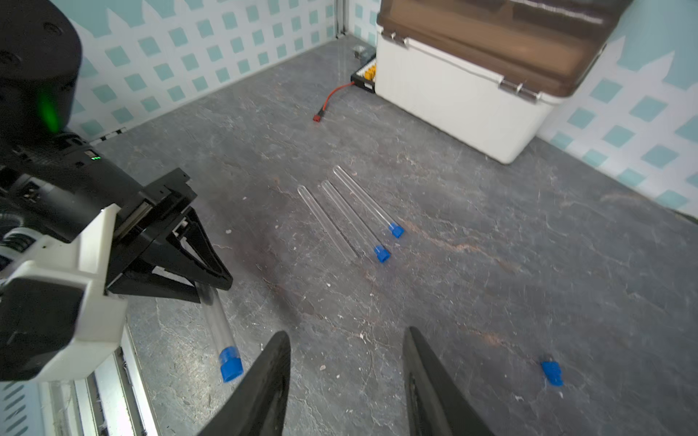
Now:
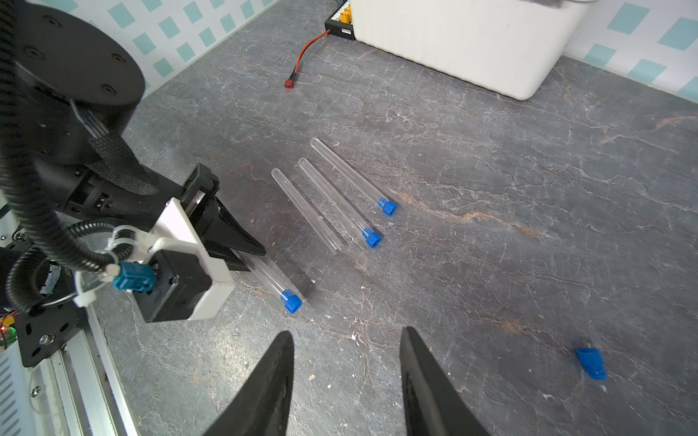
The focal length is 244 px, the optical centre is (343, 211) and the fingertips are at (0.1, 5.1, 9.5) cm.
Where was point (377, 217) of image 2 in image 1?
[386, 238]
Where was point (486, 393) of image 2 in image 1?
[470, 392]
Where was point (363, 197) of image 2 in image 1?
[375, 220]
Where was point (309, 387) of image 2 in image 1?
[320, 376]
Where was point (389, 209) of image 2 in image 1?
[397, 232]
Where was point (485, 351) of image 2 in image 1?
[471, 357]
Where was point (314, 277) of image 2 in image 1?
[329, 281]
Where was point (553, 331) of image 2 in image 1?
[524, 346]
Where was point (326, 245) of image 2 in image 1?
[342, 255]
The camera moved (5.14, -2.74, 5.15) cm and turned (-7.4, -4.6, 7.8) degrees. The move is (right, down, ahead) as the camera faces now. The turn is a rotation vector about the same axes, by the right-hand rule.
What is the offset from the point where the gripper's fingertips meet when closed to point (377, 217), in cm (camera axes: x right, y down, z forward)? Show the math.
In image 1: (386, 238)
Lens distortion: small
Corrected for the turn = (386, 238) rotated by (7.4, 4.6, -7.8) degrees = (407, 199)
Disparity in x = 407 − 377 = 30 px
Pixels from centre = 407 − 343 = 64 px
Depth = (focal length × move right − pixels from centre × move ahead) ÷ disparity = (244 × 5.14 − 64 × 5.15) ÷ 30 = (1254.16 − 329.6) ÷ 30 = 924.56 ÷ 30 = 30.8 cm
Right of the camera = (x − centre x) × depth ÷ focal length = (377 − 343) × 30.8 ÷ 244 = 4.3 cm
Down from the camera = (y − centre y) × depth ÷ focal length = (217 − 211) × 30.8 ÷ 244 = 0.8 cm
Offset = (right, down, depth) − fingertips = (4.3, 0.8, 30.8) − (0.1, 5.1, 9.5) = (4.2, -4.3, 21.3) cm
Between the fingers? no
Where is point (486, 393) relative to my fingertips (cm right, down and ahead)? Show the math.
In image 1: (470, 392)
Lens distortion: small
Corrected for the turn = (470, 392) rotated by (7.4, 4.6, -7.8) degrees = (506, 336)
Disparity in y = 336 − 393 = -57 px
Pixels from centre = 336 − 211 = 125 px
Depth = (focal length × move down − pixels from centre × move ahead) ÷ disparity = (244 × (-2.74) − 125 × 5.15) ÷ (-57) = (-668.56 − 643.75) ÷ (-57) = -1312.31 ÷ (-57) = 23.0 cm
Right of the camera ≈ 13.5 cm
Down from the camera ≈ 16.0 cm
Offset = (right, down, depth) − fingertips = (13.5, 16.0, 23.0) − (0.1, 5.1, 9.5) = (13.4, 10.9, 13.5) cm
Between the fingers? no
